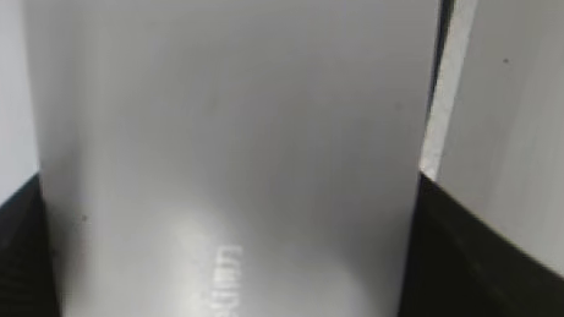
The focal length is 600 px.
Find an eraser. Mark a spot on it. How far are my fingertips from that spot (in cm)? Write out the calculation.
Where the fingertips would meet: pixel (225, 200), depth ≈ 12.1 cm
Eraser: pixel (229, 74), depth ≈ 9.1 cm
Ahead = object depth − fingertip depth = 9.1 − 12.1 = -3.0 cm
Right of the fingertips ≈ 0.1 cm
Down from the fingertips ≈ -2.6 cm
Distance = √(ahead² + right² + down²) = √((-3.0)² + 0.1² + (-2.6)²) = 4.0 cm
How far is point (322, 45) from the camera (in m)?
0.090
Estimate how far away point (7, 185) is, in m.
0.157
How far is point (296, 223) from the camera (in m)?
0.098
